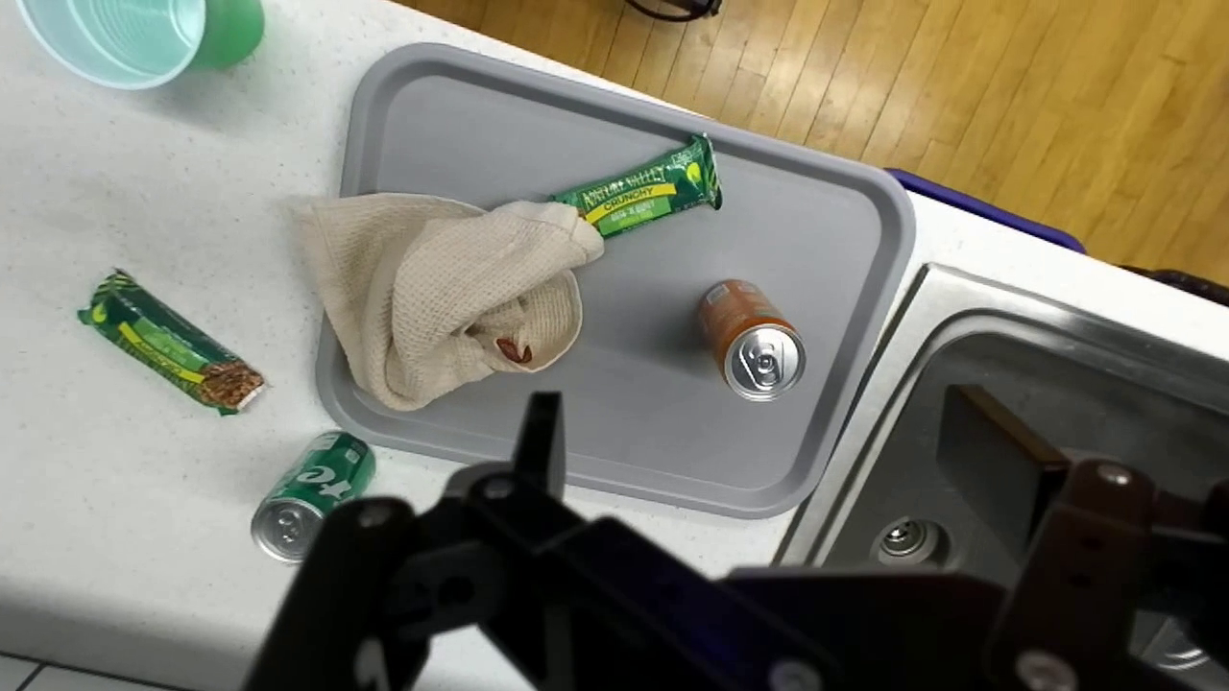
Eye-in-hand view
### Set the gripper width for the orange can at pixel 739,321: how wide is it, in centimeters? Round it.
Around 5 centimeters, I'd say.

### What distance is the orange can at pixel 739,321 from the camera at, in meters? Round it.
The depth is 0.46 meters.

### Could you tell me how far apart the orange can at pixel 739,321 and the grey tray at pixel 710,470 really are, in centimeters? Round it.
Estimated: 19 centimeters.

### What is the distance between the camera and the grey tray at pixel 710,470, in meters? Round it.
I'd say 0.60 meters.

